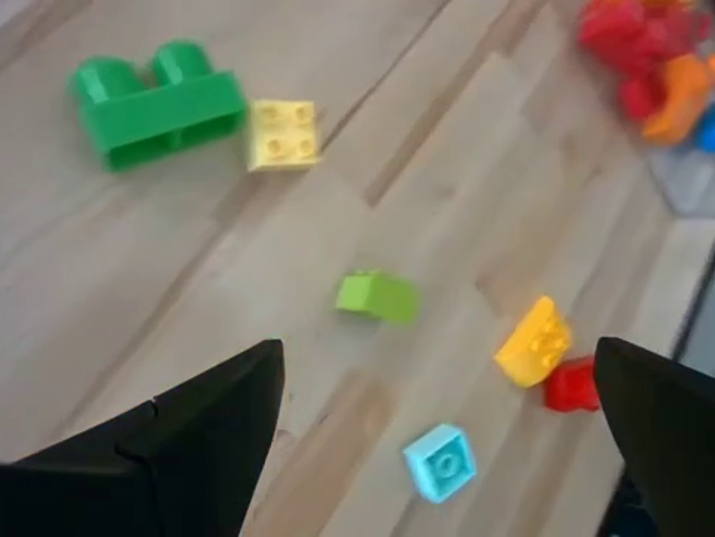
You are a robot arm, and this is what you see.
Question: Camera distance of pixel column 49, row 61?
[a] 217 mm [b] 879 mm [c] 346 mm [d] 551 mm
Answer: [a]

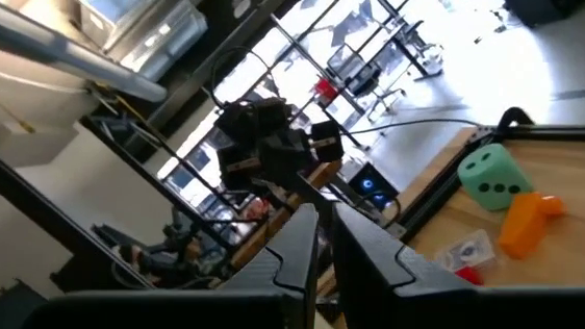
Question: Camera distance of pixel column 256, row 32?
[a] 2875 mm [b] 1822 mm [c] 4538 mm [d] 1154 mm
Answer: [c]

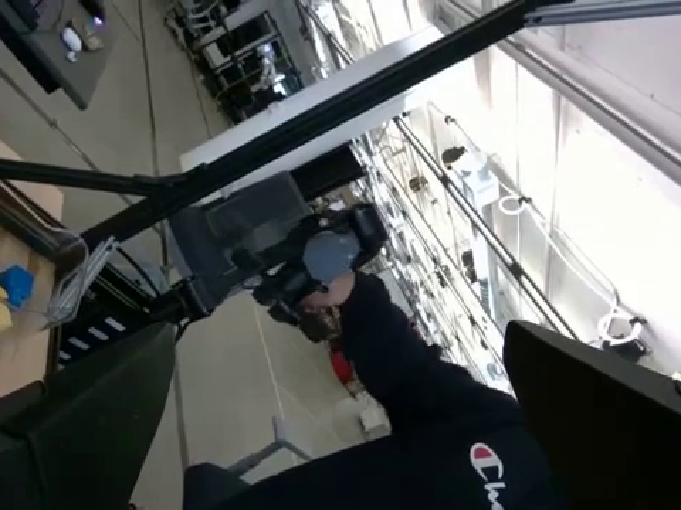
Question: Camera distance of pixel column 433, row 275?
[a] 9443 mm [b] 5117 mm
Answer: [b]

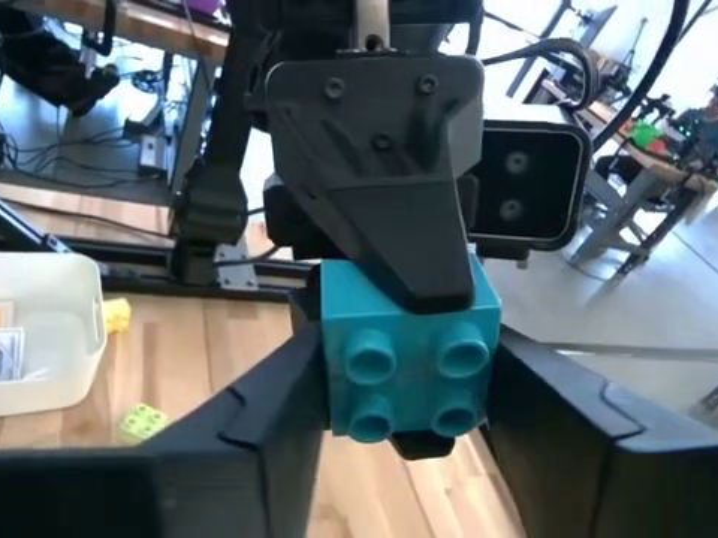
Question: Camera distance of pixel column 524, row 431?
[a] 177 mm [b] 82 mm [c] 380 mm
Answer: [b]

